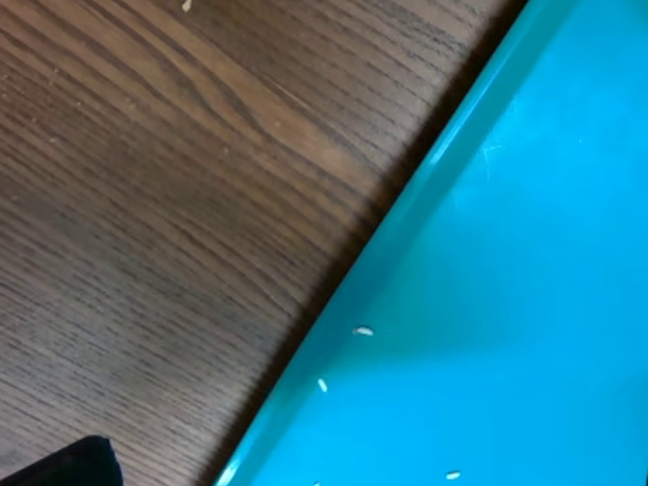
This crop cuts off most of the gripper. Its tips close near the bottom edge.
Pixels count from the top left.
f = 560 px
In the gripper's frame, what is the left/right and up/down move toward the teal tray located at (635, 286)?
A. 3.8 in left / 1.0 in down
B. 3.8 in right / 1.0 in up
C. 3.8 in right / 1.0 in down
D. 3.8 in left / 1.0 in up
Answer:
C
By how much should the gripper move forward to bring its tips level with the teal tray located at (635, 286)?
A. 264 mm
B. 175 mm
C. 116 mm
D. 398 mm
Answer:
C
